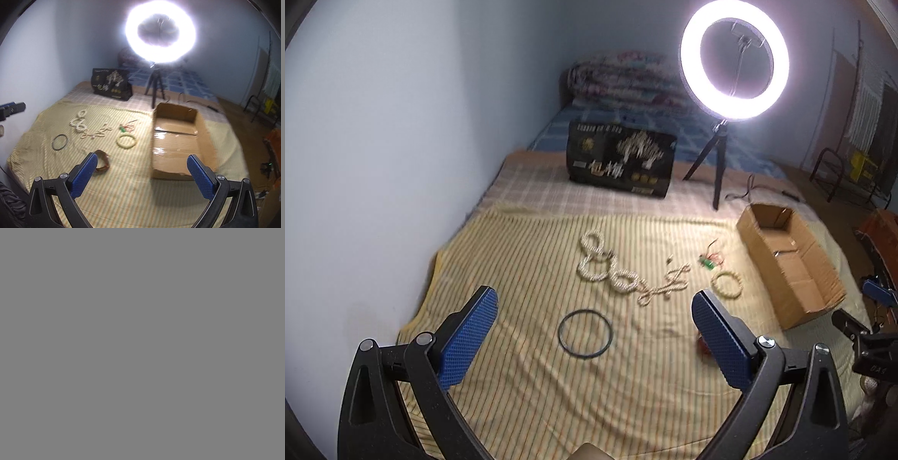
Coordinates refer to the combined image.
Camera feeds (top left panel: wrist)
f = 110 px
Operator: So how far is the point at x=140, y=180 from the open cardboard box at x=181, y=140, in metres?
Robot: roughly 0.185 m
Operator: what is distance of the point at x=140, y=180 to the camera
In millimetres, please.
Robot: roughly 238 mm
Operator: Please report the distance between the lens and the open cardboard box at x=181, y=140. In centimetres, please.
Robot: roughly 33.6 cm
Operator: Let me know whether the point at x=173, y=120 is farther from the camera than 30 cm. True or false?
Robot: true
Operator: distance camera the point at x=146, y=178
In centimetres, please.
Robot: roughly 24.3 cm
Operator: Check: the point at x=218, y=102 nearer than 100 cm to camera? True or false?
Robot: true
